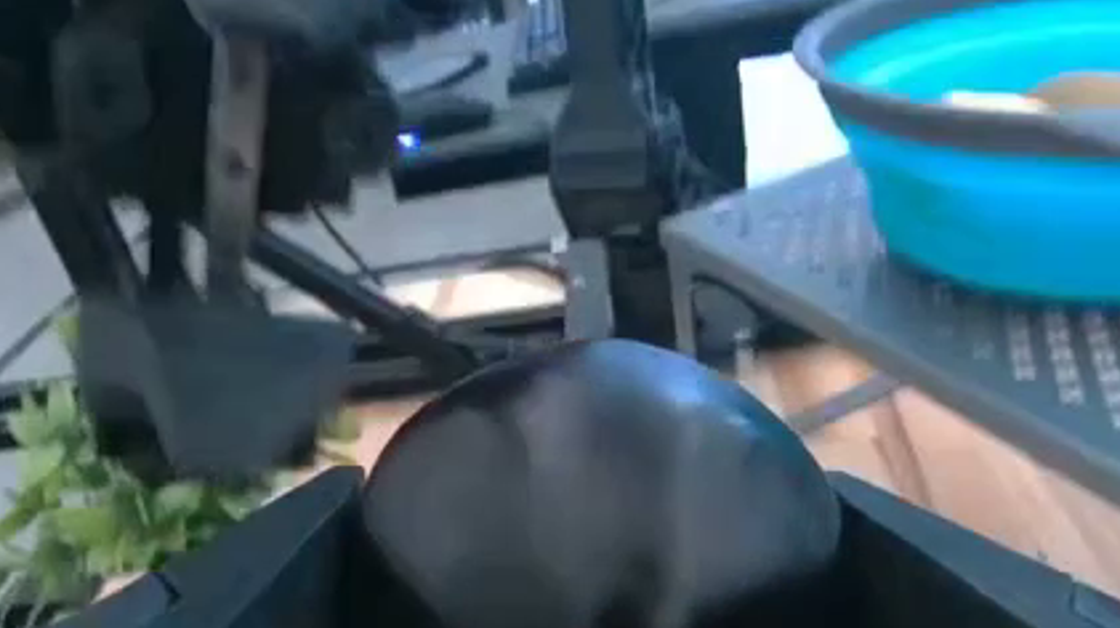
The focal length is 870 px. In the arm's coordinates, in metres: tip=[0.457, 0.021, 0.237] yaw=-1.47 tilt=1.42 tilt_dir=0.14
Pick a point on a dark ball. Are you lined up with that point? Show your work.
Dark ball: at (594, 586)
Where the gripper would land if lowered vertically: (603, 501)
Offset right in the image: about -0.002 m
Offset up in the image: about -0.027 m
Image right, in the arm's axes = (cos(yaw), sin(yaw)) = (cos(-1.47), sin(-1.47)) = (0.101, -0.995)
Image up, in the arm's axes = (-sin(yaw), cos(yaw)) = (0.995, 0.101)
Move = offset right * image right + offset up * image up = -0.002 * (0.101, -0.995) + (-0.027) * (0.995, 0.101) = (-0.027, -0.001) m
New position = tip + move = (0.457, 0.021) + (-0.027, -0.001) = (0.430, 0.020) m
Length of the move = sqrt((-0.027)^2 + (-0.001)^2) = 0.027 m
Lined up (within 0.02 m)? 0.027 >= 0.02, so no
